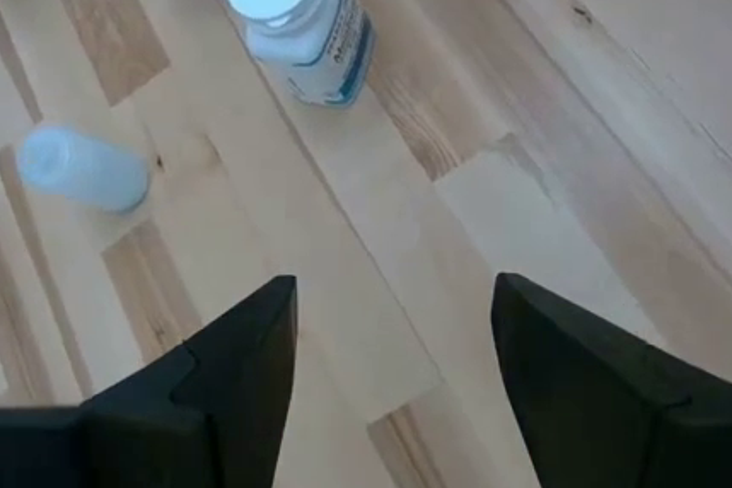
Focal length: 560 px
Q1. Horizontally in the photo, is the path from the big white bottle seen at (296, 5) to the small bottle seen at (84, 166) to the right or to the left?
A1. left

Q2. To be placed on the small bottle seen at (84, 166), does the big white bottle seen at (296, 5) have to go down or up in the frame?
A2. down

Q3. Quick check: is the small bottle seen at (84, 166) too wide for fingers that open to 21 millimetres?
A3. yes

